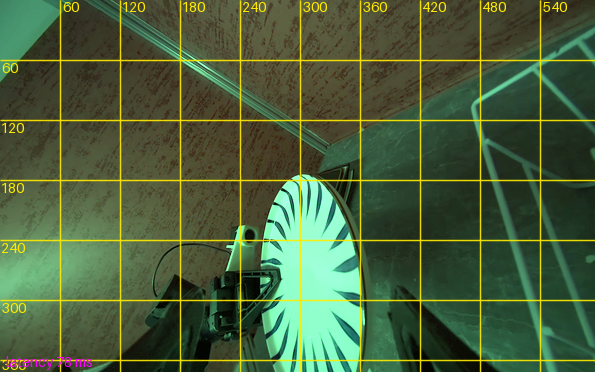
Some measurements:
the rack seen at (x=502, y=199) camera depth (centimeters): 26.4
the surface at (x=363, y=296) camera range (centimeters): 13.6
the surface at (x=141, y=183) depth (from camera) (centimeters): 66.3
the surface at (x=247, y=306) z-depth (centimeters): 27.8
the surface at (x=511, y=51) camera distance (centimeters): 33.7
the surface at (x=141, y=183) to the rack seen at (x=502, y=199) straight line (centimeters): 84.7
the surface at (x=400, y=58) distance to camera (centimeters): 43.1
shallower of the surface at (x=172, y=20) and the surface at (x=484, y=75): surface at (x=484, y=75)
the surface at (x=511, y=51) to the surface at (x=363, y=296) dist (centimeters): 45.2
